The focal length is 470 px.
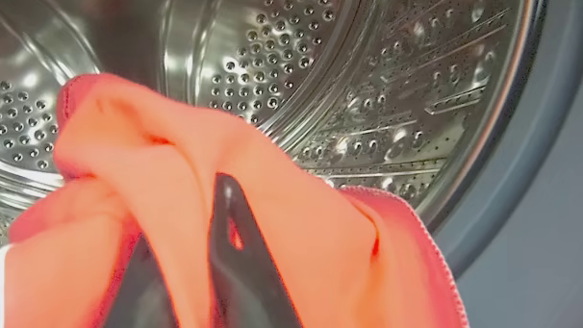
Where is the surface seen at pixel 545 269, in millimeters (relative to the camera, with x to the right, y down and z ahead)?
(79, 33, 171)

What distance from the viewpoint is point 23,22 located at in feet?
1.17

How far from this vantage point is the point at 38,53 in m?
0.37

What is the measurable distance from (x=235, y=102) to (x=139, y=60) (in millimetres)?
95

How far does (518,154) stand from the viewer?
0.592 ft

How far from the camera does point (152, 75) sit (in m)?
0.40

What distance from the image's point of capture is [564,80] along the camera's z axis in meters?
0.16

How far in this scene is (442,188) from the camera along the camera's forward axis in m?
0.22

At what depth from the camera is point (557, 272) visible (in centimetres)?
16.8

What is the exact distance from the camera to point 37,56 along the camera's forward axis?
0.37 m

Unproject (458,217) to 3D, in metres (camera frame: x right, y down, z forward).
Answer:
(0.064, 0.021, 0.206)

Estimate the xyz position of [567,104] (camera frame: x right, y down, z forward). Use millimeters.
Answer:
(82, -19, 158)

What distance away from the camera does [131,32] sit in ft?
1.26
